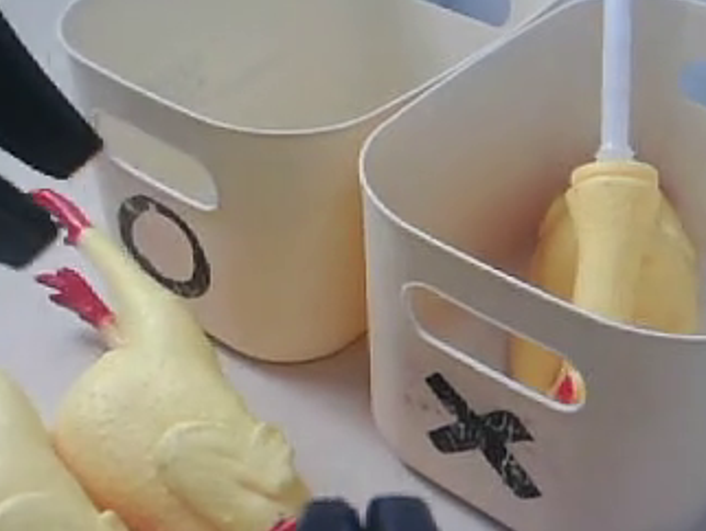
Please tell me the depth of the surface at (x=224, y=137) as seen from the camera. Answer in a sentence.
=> In camera coordinates, the surface at (x=224, y=137) has a depth of 44.2 cm.
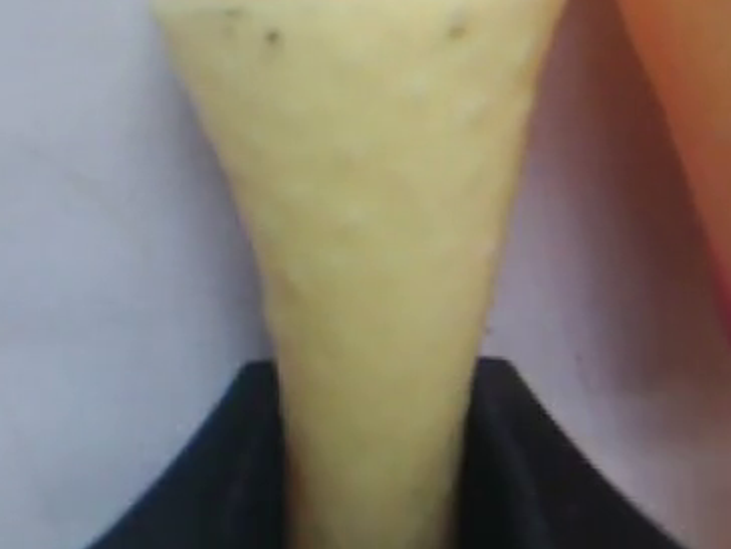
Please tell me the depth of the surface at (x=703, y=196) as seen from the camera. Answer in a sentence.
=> In camera coordinates, the surface at (x=703, y=196) has a depth of 8.8 cm.
